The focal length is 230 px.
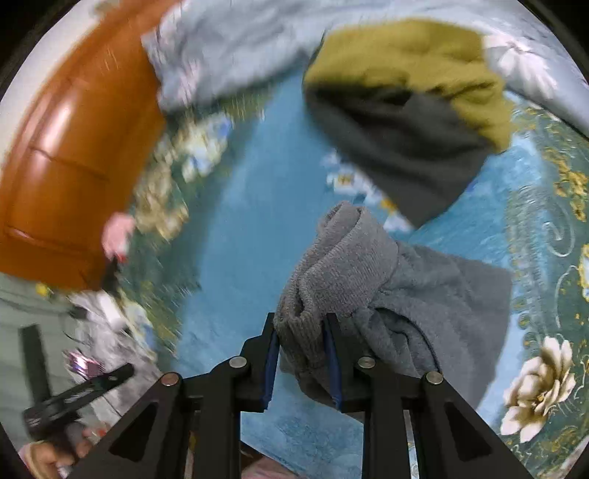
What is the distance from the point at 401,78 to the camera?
0.669 ft

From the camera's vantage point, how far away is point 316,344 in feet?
0.350

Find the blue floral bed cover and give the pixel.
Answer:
(239, 228)

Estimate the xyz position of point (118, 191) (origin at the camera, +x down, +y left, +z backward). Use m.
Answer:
(-0.222, 0.604, -0.574)

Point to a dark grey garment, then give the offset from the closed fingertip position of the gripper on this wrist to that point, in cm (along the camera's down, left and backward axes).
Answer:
[405, 147], offset (-17.0, -13.3, -10.3)

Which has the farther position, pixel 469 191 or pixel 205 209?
pixel 205 209

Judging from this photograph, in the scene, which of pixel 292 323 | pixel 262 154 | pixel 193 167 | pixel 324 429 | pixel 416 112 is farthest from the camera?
pixel 193 167

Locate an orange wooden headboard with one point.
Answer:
(74, 155)

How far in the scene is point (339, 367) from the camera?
71 mm

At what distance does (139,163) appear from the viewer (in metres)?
0.608

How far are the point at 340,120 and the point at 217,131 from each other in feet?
1.136

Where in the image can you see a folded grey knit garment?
[353, 265]

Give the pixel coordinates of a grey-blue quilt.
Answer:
(228, 48)

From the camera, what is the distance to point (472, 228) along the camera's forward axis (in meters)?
0.221

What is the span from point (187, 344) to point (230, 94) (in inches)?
24.66

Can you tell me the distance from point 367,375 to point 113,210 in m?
0.854

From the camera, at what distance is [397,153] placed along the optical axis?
24.0 centimetres

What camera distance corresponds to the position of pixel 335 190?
314mm

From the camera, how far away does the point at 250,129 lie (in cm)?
42.6

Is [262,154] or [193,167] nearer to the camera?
[262,154]

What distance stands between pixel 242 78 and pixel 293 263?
510mm

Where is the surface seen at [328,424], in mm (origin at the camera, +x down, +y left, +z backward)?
(235, -46, -253)
